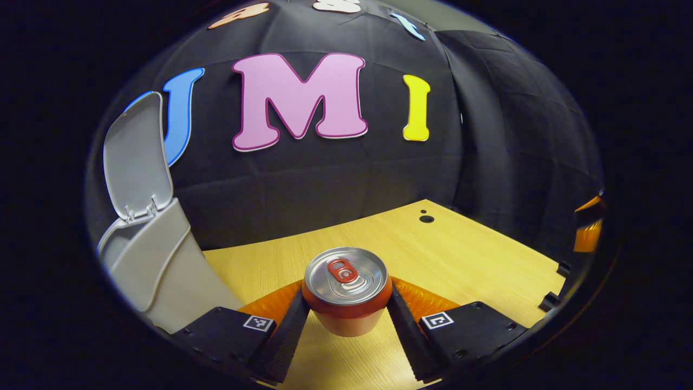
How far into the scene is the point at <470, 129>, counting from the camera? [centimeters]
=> About 59.3 centimeters from the camera.
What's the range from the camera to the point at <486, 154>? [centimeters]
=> Depth: 56.5 centimeters.
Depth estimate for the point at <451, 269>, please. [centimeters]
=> Estimated at 33.8 centimeters.
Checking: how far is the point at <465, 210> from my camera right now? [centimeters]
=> Somewhere near 74.3 centimeters.
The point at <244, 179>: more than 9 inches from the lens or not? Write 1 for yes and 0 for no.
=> 1
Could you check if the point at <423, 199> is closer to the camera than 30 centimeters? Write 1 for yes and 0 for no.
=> 0
